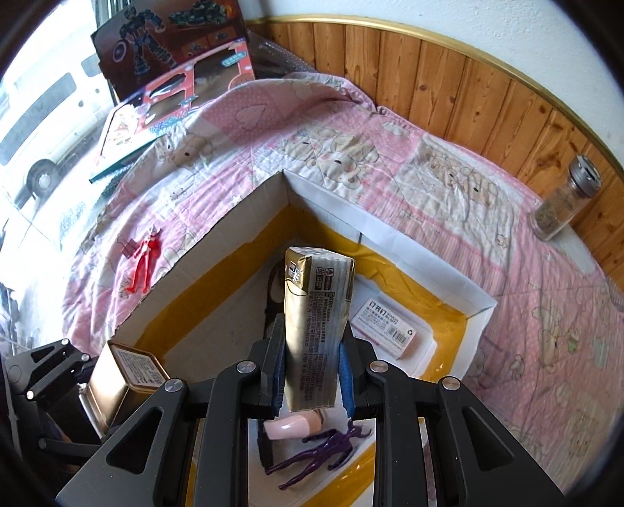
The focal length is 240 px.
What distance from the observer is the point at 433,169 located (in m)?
0.38

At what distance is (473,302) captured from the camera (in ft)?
0.52

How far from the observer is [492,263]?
28.2 centimetres

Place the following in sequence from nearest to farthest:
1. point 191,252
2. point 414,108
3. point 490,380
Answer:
point 191,252 < point 490,380 < point 414,108

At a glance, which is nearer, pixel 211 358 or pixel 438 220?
pixel 211 358

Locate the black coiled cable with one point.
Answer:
(273,288)

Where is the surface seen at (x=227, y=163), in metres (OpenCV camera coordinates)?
(-0.154, -0.180, 0.413)

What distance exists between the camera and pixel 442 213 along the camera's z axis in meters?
0.33

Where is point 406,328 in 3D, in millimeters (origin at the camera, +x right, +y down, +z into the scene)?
(107, 78, 241)

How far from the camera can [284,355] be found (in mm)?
93

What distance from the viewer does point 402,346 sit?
23.2 centimetres

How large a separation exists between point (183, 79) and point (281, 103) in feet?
1.02

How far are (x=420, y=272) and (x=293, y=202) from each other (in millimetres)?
141

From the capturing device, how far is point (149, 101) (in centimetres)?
43.9

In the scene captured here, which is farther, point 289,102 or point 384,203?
point 289,102

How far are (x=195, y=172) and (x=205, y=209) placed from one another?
11.4 cm

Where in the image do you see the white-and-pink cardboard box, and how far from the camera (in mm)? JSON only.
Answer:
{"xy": [385, 328], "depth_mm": 244}

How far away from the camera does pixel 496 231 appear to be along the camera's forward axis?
0.31 metres

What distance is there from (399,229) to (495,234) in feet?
0.59

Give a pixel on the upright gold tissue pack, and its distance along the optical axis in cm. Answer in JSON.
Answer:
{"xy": [316, 328], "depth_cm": 9.2}
